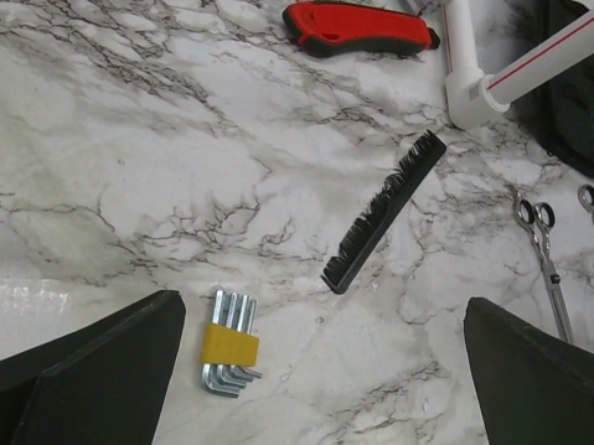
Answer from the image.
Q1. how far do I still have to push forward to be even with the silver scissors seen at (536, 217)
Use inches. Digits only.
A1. 9.3

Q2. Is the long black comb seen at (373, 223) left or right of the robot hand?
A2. right

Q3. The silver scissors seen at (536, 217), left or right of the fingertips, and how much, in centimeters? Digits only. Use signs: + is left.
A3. -19.3

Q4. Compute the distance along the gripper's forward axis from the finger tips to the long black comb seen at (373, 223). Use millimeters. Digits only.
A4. 164

